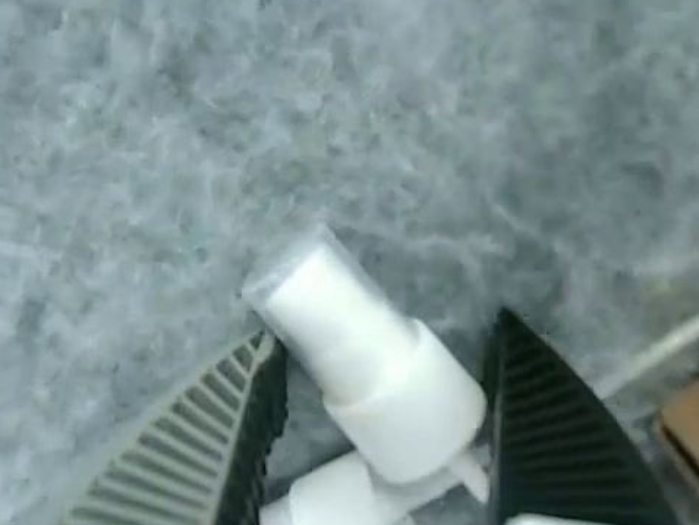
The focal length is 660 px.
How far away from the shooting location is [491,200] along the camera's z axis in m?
0.12

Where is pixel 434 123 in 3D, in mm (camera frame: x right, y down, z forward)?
(14, -23, 111)

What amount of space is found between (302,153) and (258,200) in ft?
0.04

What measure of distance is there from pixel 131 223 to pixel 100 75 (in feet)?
0.08

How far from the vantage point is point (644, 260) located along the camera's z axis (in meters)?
0.12

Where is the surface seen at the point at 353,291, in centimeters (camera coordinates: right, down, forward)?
(0.1, 0.5, 10.7)

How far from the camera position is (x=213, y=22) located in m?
0.11

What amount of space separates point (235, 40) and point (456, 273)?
55 mm

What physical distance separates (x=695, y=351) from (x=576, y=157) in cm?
4.6

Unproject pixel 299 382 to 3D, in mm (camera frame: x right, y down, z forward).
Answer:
(-10, 23, 129)

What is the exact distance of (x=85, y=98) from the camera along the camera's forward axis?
0.361ft

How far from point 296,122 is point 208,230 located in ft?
0.08

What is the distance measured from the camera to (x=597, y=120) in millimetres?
111

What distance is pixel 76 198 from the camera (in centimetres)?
11.6

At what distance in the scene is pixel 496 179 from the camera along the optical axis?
0.12 metres

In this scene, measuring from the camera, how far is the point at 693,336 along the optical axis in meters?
0.12

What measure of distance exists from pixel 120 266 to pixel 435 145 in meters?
0.06

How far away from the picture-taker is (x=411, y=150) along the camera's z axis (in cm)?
11.3
